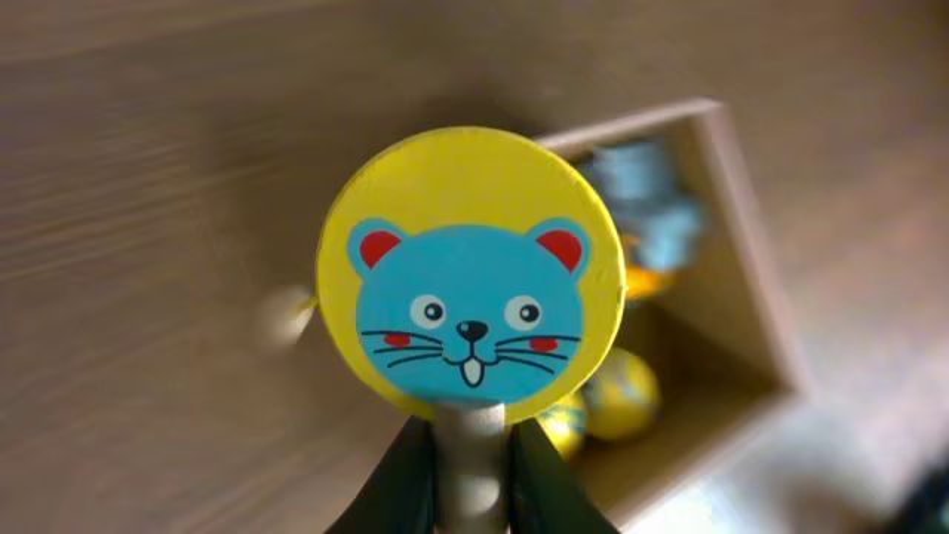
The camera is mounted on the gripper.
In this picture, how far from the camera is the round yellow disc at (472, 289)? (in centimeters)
around 7.6 cm
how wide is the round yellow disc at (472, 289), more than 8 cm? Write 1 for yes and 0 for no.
0
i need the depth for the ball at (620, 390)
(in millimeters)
around 286 mm
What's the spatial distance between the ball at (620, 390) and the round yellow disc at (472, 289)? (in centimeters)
around 23.8 cm
